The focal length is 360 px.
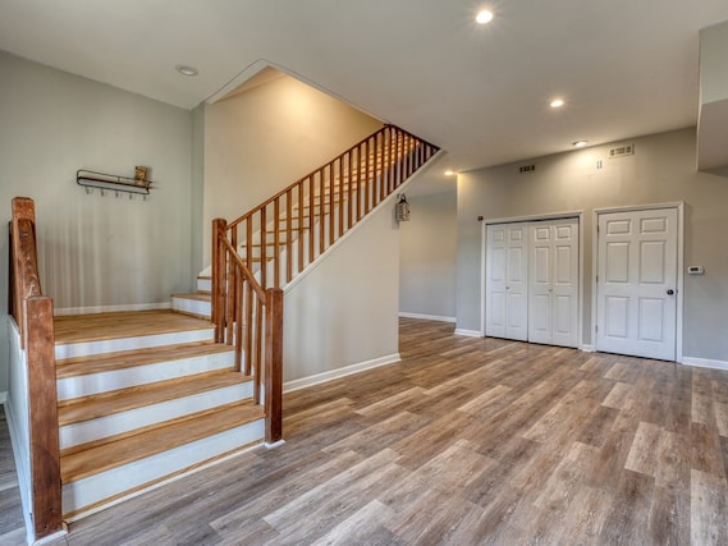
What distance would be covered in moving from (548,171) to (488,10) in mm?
3745

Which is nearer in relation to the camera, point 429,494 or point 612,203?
point 429,494

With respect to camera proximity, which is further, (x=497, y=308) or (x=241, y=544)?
(x=497, y=308)

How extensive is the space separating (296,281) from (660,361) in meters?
4.88

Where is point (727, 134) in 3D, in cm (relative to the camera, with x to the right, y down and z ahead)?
(344, -131, 324)

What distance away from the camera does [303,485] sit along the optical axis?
6.87 ft

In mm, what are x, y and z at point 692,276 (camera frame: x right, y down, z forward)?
(4231, 50, 4422)

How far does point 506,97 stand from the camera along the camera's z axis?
3723 millimetres

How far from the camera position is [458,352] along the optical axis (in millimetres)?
5287

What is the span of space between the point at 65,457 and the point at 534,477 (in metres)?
2.64

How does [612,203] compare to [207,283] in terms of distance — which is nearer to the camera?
[207,283]

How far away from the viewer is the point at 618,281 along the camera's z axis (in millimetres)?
4971

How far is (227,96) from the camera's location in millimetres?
4436

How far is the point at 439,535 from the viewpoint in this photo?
1.68 metres

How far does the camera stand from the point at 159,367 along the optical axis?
262 cm

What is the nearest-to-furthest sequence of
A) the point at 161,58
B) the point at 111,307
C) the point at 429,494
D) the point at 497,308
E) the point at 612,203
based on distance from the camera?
the point at 429,494 < the point at 161,58 < the point at 111,307 < the point at 612,203 < the point at 497,308

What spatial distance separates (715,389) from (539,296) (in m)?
2.48

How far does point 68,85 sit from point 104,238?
156 cm

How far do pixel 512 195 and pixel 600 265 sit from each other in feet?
5.83

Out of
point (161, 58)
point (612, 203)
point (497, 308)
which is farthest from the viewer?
point (497, 308)

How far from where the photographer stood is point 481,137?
4870 millimetres

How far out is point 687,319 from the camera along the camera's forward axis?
445 centimetres

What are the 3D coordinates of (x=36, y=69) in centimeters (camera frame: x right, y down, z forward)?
(-315, -197, 365)
